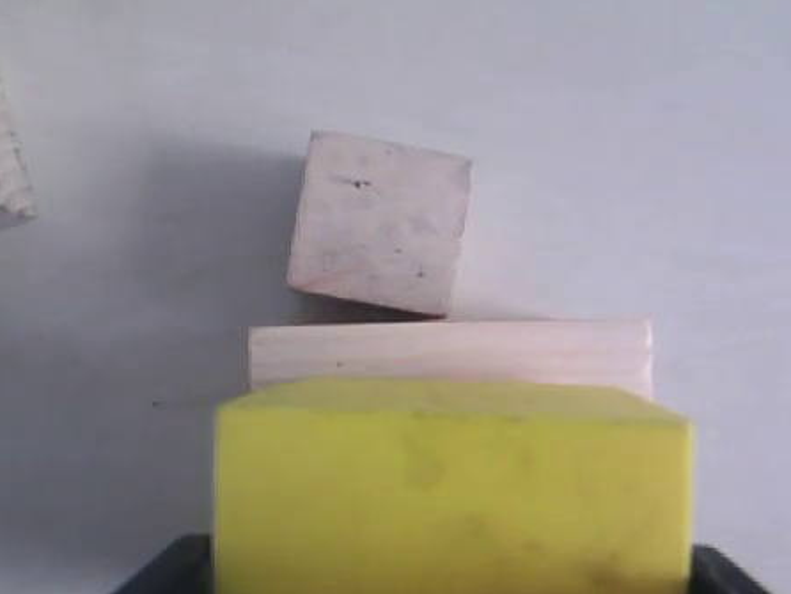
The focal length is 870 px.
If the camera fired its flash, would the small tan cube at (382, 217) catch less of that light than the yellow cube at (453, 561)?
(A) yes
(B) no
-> (A)
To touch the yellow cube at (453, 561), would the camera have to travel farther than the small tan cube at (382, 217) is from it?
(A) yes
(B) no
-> (B)
